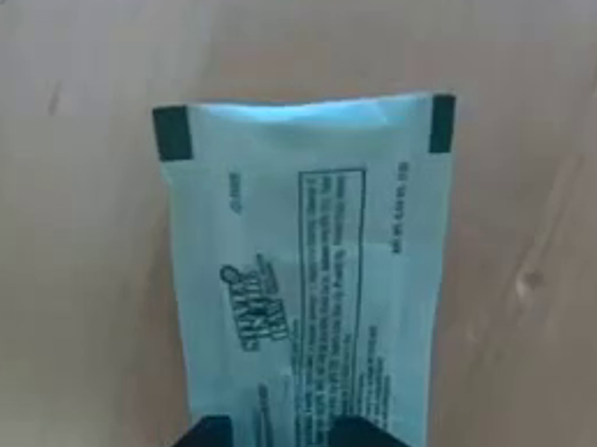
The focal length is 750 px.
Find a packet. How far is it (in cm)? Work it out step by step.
Position in the image: (308, 184)
Endpoints: (181, 319), (433, 308)
Span in the image = √((433 − 181)² + (319 − 308)²) = 252 px
Physical span ≈ 3.2 cm
Distance = focal length × physical span ÷ span in the image = 750 × 3.2 ÷ 252 = 9.5 cm
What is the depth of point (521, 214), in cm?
9.5
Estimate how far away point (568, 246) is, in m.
0.096
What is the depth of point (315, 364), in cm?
9.6
